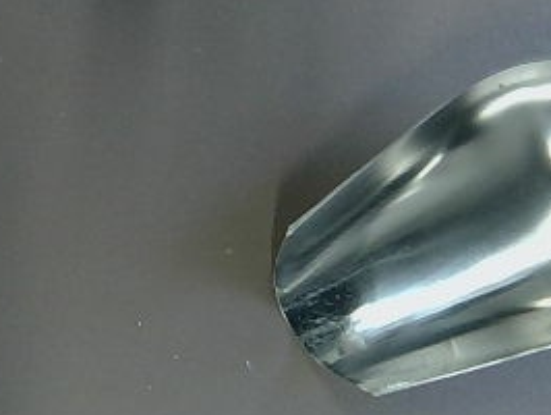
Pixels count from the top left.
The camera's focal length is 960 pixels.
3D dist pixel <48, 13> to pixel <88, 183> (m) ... 0.067
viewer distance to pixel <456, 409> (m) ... 0.380
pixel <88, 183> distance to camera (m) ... 0.358
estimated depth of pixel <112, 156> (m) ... 0.360
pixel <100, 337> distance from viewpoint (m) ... 0.356
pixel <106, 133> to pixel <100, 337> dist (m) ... 0.077
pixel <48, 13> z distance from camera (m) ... 0.359
